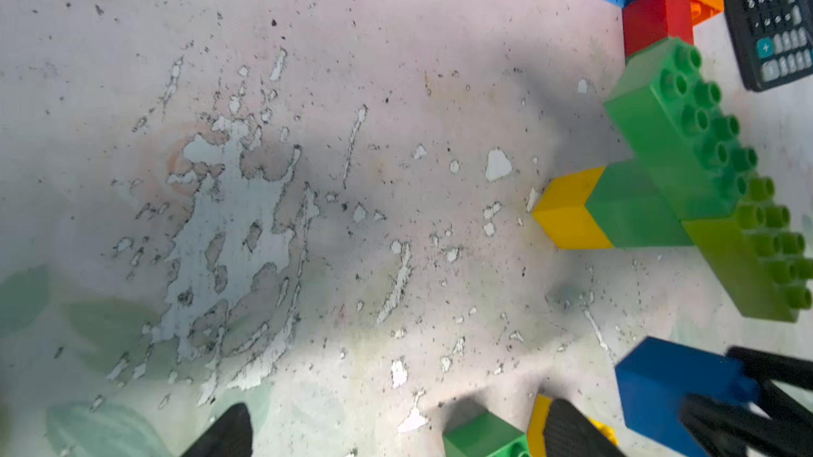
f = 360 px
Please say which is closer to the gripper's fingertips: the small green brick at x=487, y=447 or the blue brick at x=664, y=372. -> small green brick
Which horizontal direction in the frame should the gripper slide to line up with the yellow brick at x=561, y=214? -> right
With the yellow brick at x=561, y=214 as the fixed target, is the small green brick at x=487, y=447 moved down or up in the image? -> up
